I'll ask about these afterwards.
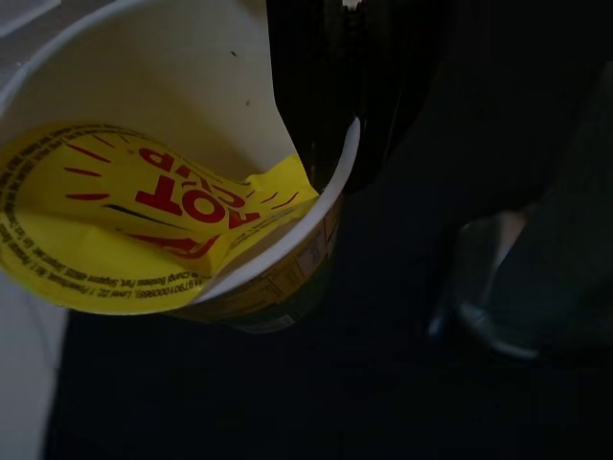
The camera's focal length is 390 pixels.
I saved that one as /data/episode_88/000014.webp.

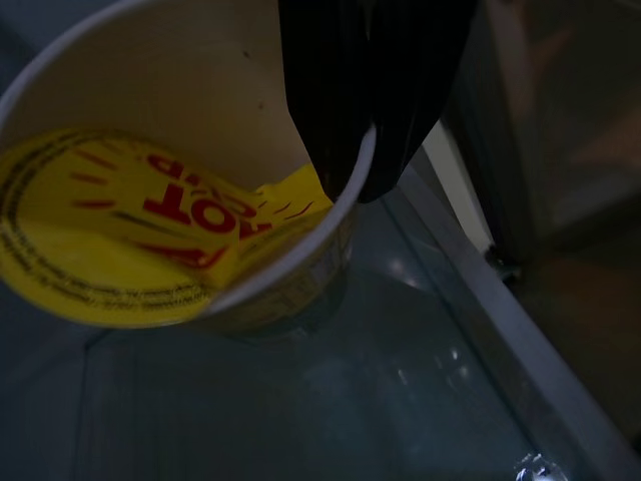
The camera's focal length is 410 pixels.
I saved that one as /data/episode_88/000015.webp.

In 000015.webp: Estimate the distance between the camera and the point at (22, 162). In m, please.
0.079 m from the camera.

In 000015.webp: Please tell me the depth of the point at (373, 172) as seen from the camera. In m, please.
0.084 m or so.

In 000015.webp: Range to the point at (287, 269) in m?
Roughly 0.068 m.

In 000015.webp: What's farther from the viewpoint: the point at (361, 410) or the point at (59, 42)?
It would be the point at (361, 410).

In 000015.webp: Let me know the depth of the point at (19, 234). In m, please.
Somewhere near 0.066 m.

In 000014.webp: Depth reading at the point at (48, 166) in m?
The point at (48, 166) sits about 0.086 m away.

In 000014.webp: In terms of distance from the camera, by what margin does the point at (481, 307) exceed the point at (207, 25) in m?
I'd say 0.183 m.

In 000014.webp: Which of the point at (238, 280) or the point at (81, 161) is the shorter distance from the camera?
It's the point at (238, 280).

